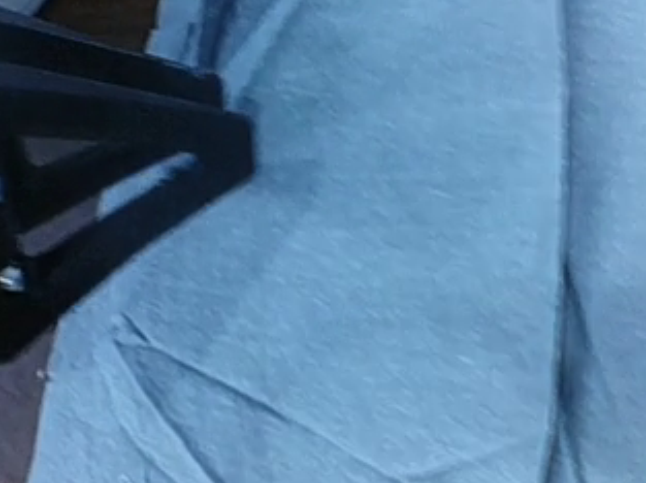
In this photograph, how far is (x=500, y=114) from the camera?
0.17 m

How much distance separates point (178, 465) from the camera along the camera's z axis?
0.22m

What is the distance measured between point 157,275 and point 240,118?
0.295ft

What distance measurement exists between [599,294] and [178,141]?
10.3 centimetres

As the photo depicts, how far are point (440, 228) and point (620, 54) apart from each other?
0.213 ft

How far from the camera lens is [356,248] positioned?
18.8 centimetres

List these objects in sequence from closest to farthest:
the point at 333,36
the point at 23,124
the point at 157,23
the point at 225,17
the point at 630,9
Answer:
the point at 23,124 < the point at 630,9 < the point at 333,36 < the point at 225,17 < the point at 157,23

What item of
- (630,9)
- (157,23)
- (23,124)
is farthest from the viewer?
(157,23)

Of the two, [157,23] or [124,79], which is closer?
[124,79]

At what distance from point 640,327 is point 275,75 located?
13.4cm

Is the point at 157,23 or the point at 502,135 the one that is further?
the point at 157,23

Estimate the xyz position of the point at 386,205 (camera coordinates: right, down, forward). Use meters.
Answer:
(0.017, -0.010, 0.185)

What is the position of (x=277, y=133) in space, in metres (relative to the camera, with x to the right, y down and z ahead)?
(-0.014, -0.033, 0.212)

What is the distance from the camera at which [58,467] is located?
10.24 inches

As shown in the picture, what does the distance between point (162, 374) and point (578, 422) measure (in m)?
0.14

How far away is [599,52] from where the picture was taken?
166 mm

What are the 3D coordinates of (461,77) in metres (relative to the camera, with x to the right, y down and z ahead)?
(0.037, -0.044, 0.181)

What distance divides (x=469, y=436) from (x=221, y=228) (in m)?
0.10

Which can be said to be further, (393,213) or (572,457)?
(393,213)

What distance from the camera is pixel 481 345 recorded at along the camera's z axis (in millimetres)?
165

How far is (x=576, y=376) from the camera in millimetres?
153

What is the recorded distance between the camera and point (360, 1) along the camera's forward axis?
20.6 centimetres

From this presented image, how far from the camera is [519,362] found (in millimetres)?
158
